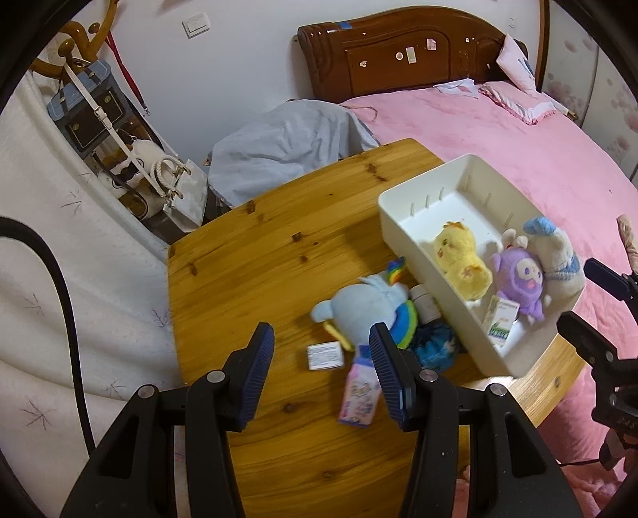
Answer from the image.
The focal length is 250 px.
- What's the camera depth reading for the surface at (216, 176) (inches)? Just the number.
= 26.8
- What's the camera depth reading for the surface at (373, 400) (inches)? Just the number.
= 9.9
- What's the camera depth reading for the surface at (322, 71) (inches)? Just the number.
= 28.7
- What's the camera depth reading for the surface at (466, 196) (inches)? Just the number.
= 16.1
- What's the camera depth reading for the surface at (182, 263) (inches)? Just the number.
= 18.2
